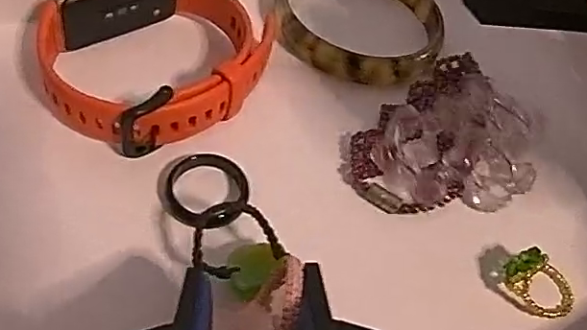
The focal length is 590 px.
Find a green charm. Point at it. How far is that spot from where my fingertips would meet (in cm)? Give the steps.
Where the fingertips would meet: pixel (248, 288), depth ≈ 13.1 cm
Green charm: pixel (256, 262), depth ≈ 13.9 cm
Ahead = object depth - fingertip depth = 13.9 - 13.1 = 0.8 cm
Right of the fingertips ≈ 0.2 cm
Down from the fingertips ≈ -0.4 cm
Total distance = sqrt(ahead^2 + right^2 + down^2) = sqrt(0.8^2 + 0.2^2 + (-0.4)^2) = 0.9 cm
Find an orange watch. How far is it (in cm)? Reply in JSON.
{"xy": [97, 7], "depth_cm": 17.7}
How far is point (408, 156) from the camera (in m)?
0.17
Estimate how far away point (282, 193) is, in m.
0.16
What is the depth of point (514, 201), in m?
0.17
